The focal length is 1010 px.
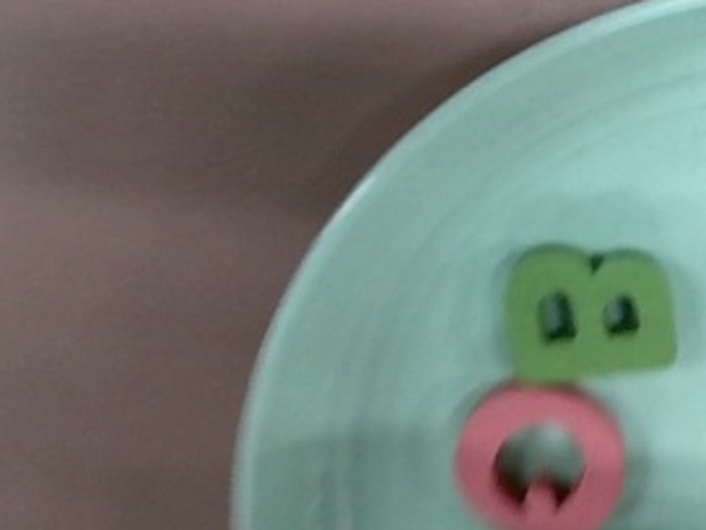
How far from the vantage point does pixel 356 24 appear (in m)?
0.189

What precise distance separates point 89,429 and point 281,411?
0.180 feet

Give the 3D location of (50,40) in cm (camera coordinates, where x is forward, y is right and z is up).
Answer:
(20.3, -5.7, 4.3)

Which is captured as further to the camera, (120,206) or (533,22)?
(120,206)

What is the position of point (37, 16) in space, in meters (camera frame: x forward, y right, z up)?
(0.203, -0.060, 0.048)

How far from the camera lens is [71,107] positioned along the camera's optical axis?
0.205 meters

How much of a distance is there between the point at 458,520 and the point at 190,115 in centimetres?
9.6

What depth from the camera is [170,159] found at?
20.3cm

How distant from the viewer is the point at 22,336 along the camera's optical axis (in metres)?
0.219

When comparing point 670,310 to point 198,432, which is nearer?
point 670,310

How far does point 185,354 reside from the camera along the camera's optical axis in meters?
0.212

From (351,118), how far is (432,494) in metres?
0.076

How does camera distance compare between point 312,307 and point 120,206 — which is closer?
point 312,307

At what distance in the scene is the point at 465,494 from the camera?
0.644ft

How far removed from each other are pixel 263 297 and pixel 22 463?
67 mm

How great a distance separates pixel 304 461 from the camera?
0.631ft

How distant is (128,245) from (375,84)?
0.060m

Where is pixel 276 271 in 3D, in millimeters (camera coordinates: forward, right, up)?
(204, -15, -1)

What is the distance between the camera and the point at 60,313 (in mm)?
216

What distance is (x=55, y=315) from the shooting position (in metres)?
0.216

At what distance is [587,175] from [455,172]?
0.026m
